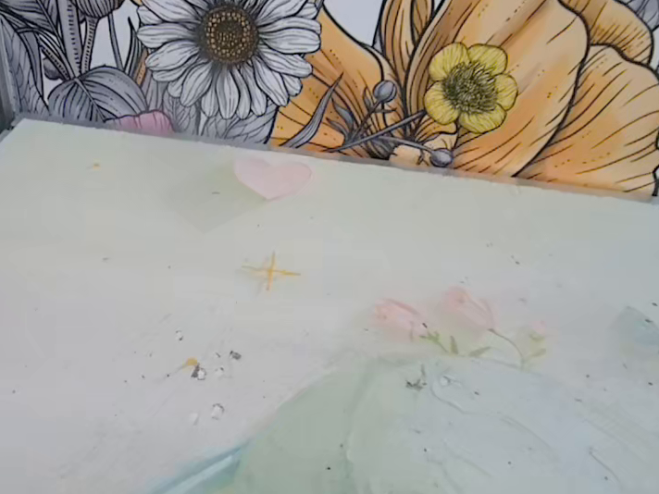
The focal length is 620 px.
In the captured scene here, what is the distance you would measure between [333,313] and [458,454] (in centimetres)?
8.8

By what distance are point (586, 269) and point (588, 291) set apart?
1.9 cm

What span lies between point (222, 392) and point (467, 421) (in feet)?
0.345

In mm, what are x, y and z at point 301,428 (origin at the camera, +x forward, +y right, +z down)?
(260, -14, 71)

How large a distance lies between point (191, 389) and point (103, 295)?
75mm

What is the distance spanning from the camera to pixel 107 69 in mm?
457

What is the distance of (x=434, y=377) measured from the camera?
11.62 inches

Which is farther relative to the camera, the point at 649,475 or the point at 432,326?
the point at 432,326

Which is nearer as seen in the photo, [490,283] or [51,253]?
[51,253]

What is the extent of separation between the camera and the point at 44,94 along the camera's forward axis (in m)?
0.470

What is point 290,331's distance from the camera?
0.995ft

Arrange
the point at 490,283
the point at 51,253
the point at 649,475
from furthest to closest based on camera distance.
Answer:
the point at 490,283 > the point at 51,253 > the point at 649,475

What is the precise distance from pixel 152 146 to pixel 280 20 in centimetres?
11.9

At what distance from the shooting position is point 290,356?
29.0 centimetres

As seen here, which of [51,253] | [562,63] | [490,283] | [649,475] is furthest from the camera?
[562,63]

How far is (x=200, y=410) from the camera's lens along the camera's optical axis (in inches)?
10.14

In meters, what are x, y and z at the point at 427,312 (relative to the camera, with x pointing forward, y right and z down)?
(0.329, 0.046, 0.032)

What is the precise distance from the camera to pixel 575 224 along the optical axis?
1.346 ft

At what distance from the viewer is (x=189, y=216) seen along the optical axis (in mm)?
364

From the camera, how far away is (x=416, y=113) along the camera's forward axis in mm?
465

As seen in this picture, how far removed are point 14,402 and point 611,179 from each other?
16.42 inches

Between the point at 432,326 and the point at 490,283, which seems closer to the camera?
the point at 432,326

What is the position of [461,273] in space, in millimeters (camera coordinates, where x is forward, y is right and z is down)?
(359, 68, 14)
